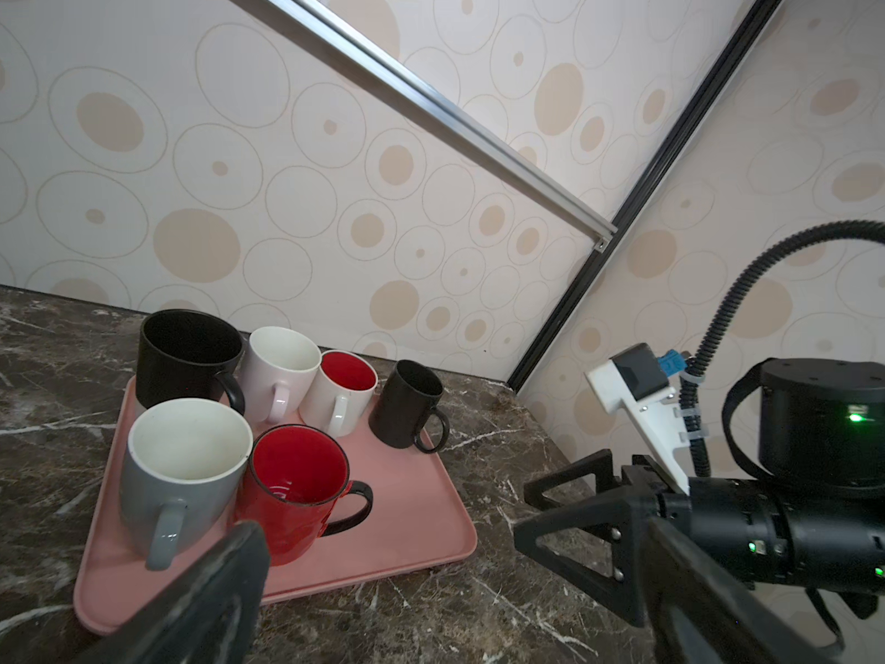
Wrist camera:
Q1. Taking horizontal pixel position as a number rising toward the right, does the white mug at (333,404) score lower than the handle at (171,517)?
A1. no

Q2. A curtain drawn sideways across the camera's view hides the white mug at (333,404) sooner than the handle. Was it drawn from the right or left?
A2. right

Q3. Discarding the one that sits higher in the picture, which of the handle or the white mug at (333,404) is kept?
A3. the handle

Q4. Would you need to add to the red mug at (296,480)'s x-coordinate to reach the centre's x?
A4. yes

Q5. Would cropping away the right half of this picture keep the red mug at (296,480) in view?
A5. yes

